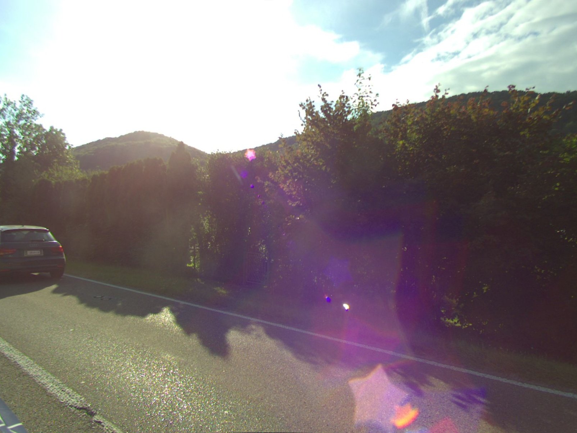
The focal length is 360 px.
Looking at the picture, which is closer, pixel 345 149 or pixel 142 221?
pixel 345 149

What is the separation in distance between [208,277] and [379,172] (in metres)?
7.38

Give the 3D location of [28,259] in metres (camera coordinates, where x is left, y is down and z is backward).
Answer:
(5.60, 0.91, -7.47)

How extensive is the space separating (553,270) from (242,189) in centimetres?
809

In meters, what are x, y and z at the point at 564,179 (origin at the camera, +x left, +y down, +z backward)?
(-4.14, -0.54, -5.63)

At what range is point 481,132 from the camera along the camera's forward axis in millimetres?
6390

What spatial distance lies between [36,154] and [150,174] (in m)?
25.2

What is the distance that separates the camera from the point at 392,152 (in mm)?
7343

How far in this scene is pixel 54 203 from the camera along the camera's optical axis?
860 inches

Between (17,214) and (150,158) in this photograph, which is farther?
(17,214)

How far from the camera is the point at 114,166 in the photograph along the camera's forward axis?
1592cm

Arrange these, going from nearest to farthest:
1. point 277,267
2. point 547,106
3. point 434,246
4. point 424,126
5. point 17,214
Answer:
1. point 547,106
2. point 434,246
3. point 424,126
4. point 277,267
5. point 17,214

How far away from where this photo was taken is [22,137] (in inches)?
1458

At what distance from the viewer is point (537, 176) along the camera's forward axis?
5.71 metres

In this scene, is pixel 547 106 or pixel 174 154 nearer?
pixel 547 106

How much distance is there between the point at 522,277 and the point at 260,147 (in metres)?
7.72

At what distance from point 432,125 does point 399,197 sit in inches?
86.4

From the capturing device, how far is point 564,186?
6.45 metres

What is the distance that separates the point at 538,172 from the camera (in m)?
6.40

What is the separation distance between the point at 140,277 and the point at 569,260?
400 inches

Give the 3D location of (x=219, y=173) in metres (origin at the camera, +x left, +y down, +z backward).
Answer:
(2.15, -1.29, -11.07)

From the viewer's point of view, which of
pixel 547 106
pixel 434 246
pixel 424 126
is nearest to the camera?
pixel 547 106

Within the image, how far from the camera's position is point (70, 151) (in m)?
35.8
